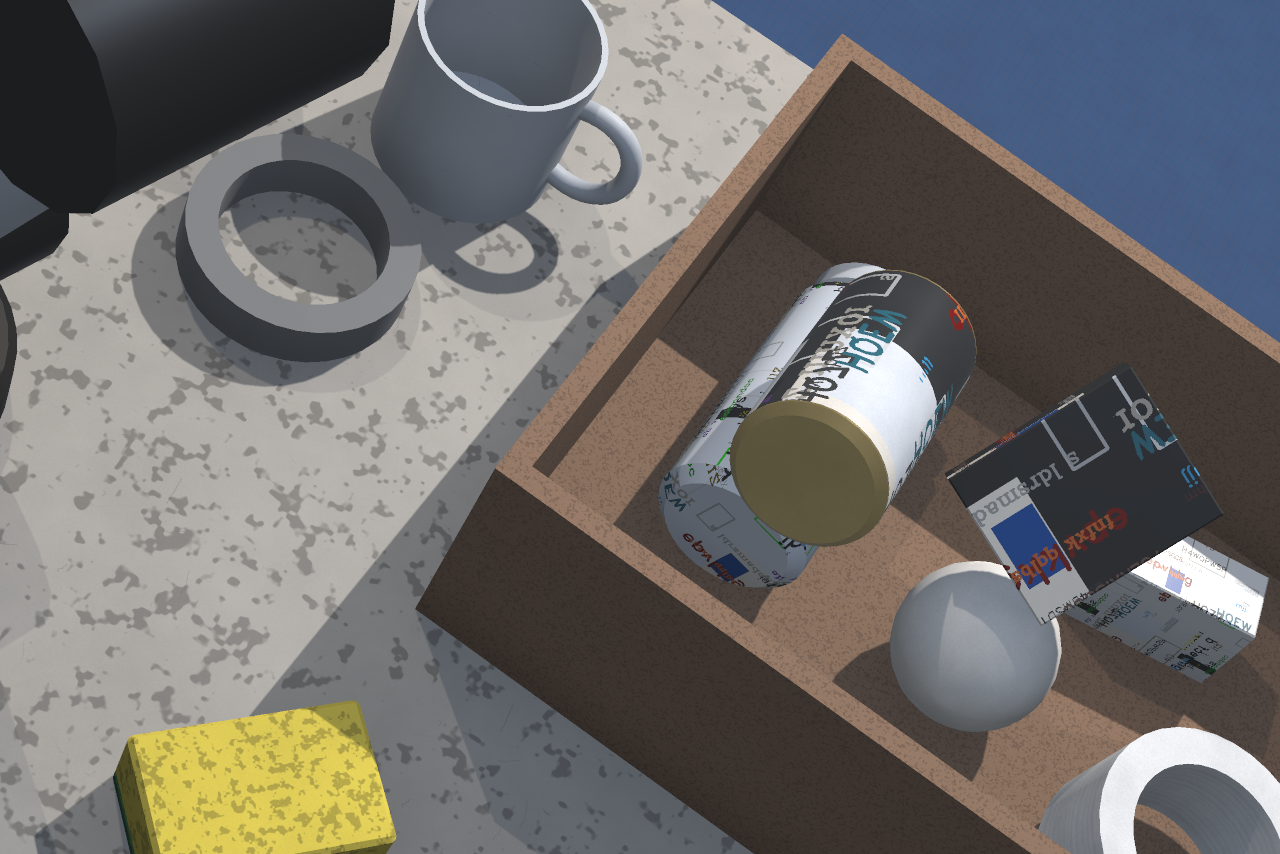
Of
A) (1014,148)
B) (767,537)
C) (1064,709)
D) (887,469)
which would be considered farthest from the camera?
(1014,148)

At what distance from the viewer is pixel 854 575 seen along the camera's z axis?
1.14m

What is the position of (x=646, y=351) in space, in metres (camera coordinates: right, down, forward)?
(0.003, -0.034, 1.167)

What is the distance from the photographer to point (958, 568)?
1.09 m

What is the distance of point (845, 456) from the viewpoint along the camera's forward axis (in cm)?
98.0

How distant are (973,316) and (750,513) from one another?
0.655ft

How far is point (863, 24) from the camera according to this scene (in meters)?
2.30

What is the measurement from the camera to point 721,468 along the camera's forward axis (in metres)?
1.06

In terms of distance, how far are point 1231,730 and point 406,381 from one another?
1.338 ft

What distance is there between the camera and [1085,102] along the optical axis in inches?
92.14

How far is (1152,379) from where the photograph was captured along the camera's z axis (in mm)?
1175

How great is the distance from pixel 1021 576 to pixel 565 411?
20.4 centimetres

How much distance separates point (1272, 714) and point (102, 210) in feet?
1.89

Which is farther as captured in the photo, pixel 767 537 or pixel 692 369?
pixel 692 369

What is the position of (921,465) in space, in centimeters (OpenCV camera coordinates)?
(13.1, 1.8, 118.6)

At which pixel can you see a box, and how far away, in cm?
[1084, 493], 104.1 cm

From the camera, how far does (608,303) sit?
1178 mm

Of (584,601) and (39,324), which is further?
(39,324)
